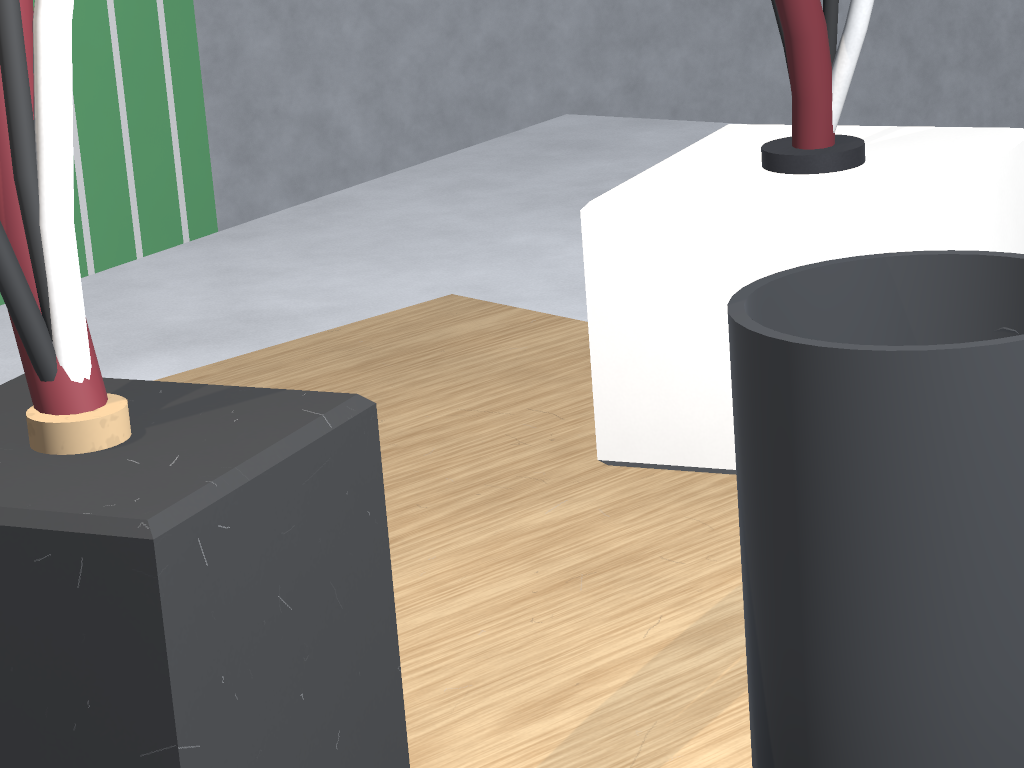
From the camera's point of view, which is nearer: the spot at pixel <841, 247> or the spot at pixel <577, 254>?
I'd say the spot at pixel <841, 247>.
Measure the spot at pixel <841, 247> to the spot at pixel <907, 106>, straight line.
About 406.3 centimeters, straight-line.
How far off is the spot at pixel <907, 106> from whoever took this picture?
Maybe 464.1 centimeters.
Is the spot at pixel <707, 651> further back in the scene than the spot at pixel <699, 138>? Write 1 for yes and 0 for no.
0
